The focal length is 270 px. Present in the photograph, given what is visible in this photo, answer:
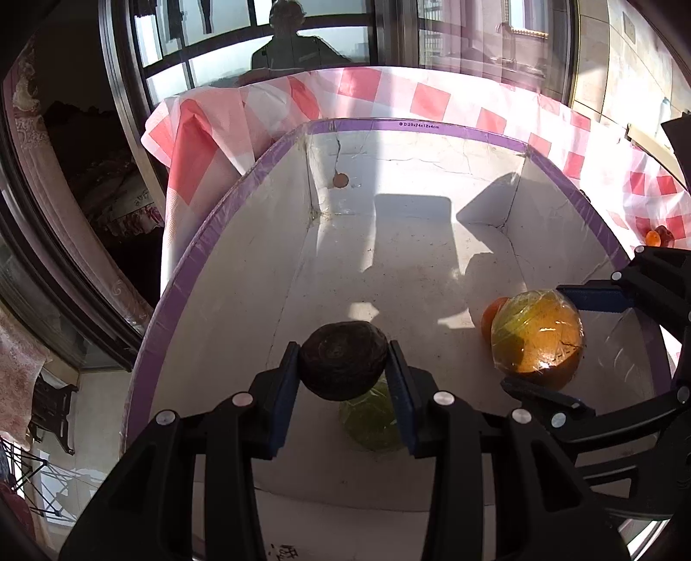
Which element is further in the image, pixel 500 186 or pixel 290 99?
pixel 500 186

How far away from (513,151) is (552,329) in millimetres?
206

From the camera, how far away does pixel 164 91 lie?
1.332 metres

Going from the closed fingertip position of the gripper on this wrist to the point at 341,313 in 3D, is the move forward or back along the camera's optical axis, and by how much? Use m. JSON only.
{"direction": "forward", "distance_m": 0.097}

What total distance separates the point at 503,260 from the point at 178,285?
0.955 feet

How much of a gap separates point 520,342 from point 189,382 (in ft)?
0.547

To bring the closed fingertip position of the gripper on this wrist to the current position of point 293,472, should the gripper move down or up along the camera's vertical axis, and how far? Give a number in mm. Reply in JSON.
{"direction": "down", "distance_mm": 93}

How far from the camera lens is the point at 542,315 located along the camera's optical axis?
0.357ft

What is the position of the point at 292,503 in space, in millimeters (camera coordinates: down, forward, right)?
(146, 131, -35)

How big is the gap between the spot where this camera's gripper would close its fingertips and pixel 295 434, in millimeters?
86

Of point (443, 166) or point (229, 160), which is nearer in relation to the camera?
point (229, 160)

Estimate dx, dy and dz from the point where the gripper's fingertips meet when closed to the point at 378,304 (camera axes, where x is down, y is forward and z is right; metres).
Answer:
(-0.017, 0.100, 0.030)

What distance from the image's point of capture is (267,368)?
0.198 meters

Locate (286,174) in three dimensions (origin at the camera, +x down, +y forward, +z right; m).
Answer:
(-0.096, 0.216, -0.051)

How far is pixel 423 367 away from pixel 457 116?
381mm

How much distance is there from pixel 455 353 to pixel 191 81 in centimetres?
229.6

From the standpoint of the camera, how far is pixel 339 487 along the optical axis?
0.453 ft

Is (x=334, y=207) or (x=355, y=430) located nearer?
(x=355, y=430)

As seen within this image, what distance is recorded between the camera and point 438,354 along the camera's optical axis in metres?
0.197

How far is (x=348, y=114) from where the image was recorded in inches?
13.39

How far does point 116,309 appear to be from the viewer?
0.796 m

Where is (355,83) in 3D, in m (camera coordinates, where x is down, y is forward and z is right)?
(-0.299, 0.317, 0.016)

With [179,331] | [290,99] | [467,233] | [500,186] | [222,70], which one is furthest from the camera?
[222,70]

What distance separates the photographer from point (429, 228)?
290mm

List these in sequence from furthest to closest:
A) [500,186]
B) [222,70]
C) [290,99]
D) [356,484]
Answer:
[222,70] → [500,186] → [290,99] → [356,484]

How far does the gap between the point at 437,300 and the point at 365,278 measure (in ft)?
0.228

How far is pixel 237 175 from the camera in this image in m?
0.162
